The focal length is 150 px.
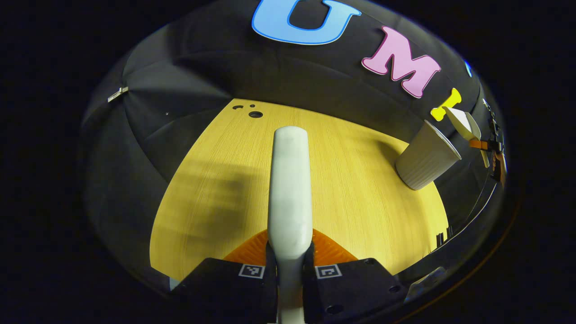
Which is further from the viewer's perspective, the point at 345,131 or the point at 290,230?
the point at 345,131

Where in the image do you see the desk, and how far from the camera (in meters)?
(356, 198), 0.319 meters

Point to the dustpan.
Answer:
(463, 123)

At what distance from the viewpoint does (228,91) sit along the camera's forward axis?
489 mm

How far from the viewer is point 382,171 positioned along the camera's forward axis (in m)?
0.412

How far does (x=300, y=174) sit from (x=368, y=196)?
0.992 ft

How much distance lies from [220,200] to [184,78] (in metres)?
0.532

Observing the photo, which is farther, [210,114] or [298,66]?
[210,114]

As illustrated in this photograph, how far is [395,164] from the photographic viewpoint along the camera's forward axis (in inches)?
18.16

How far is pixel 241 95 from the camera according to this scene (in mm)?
517

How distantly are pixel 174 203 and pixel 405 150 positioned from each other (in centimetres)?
74.4

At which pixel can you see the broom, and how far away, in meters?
[290,189], 0.117 meters

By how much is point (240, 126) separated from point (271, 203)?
1.202 feet

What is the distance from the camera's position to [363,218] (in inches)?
11.18

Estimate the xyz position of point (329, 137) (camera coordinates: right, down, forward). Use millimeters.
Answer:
(143, -109, 468)

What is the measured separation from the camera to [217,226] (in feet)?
0.710

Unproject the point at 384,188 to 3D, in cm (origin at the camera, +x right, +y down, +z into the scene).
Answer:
(29.8, 7.9, 36.4)

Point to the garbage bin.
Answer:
(425, 155)

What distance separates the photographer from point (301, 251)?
0.094 metres

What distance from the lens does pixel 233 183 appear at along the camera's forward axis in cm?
28.1

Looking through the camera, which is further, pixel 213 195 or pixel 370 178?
pixel 370 178
